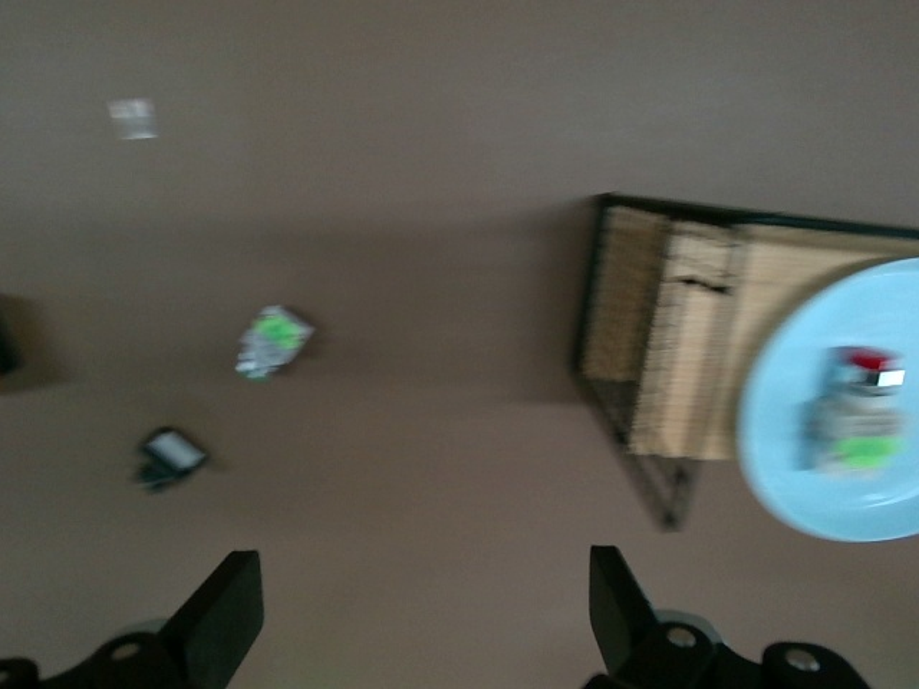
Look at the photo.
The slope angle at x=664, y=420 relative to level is 14°.
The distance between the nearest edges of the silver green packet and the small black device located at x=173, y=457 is 0.101 metres.
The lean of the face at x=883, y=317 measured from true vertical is 79°.
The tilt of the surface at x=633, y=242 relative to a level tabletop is 72°.
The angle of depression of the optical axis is 73°.
